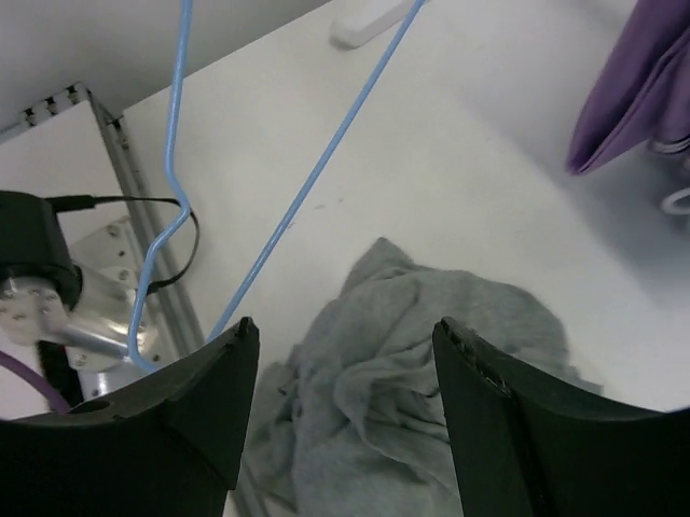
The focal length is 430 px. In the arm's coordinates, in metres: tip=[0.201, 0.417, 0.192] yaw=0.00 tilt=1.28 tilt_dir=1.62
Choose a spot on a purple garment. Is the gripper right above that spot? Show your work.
Purple garment: pixel (638, 102)
Where the gripper would land: (378, 379)
Gap right in the image: about 0.172 m
Gap up in the image: about 0.155 m
Image right, in the arm's axes = (cos(yaw), sin(yaw)) = (cos(0.00), sin(0.00)) = (1.000, 0.000)
Image up, in the arm's axes = (-sin(yaw), cos(yaw)) = (0.000, 1.000)
Move = gap right * image right + gap up * image up = 0.172 * (1.000, 0.000) + 0.155 * (0.000, 1.000) = (0.172, 0.155) m
Target = tip + move = (0.201, 0.417) + (0.172, 0.155) = (0.373, 0.572) m
Length of the move = sqrt(0.172^2 + 0.155^2) = 0.232 m
Lined up (within 0.02 m)? 0.232 >= 0.02, so no
